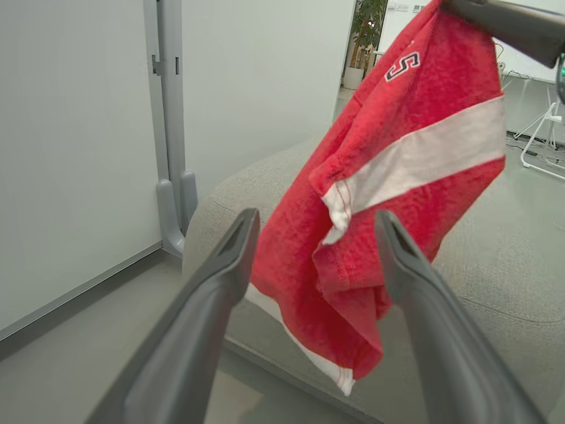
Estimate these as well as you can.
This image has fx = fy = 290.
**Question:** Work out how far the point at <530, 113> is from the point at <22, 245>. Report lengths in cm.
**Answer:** 446.8 cm

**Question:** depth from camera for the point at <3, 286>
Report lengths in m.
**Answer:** 0.473 m

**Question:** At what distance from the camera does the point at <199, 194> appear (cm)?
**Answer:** 79.5 cm

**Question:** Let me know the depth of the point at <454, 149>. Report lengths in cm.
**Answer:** 15.9 cm

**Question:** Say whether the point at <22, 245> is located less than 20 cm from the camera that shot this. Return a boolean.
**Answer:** false

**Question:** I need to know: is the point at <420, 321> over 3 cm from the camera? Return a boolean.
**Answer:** true

